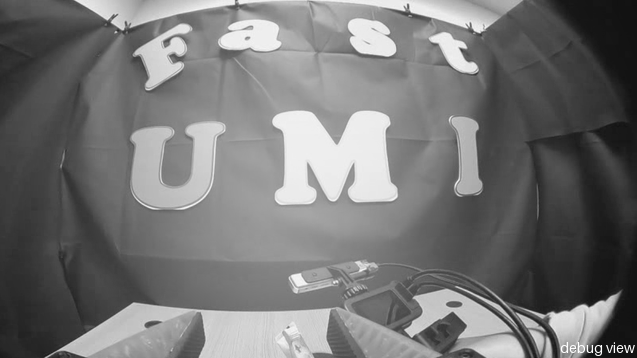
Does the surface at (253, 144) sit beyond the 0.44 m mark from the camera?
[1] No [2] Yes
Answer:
2
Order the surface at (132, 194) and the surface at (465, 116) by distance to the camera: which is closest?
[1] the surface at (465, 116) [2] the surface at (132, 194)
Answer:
2
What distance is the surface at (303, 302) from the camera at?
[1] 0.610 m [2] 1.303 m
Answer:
1
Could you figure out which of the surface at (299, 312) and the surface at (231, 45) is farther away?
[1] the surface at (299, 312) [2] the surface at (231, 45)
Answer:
2
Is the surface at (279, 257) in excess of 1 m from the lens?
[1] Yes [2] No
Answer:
2
